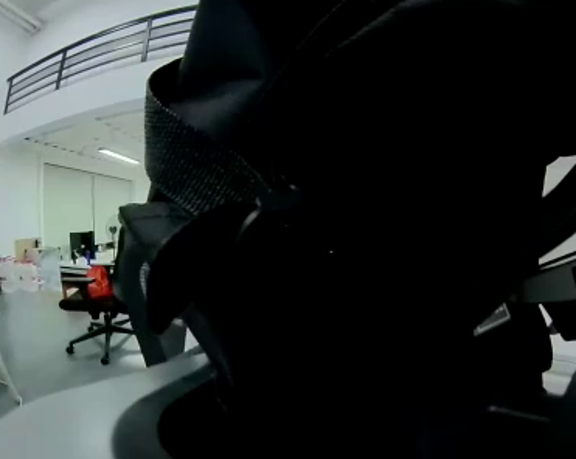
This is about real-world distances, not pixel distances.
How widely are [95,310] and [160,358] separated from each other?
155.3cm

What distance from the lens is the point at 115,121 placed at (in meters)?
2.92

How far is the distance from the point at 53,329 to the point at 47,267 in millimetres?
1996

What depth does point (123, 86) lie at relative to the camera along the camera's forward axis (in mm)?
2078

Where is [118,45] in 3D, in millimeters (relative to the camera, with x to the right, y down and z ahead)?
(-2152, -2500, 2174)

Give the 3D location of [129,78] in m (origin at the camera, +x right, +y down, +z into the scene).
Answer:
(-1.763, -1.781, 2.072)

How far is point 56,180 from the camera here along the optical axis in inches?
135.60

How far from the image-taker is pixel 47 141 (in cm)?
289.1

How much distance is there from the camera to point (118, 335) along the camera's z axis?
1.63m

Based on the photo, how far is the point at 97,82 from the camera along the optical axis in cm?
204.6

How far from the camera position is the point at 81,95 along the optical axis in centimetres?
204.9

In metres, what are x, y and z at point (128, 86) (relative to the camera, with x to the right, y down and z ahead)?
(-1.775, -1.682, 2.082)

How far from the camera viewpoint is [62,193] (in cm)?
362.2

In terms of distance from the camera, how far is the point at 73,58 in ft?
6.96
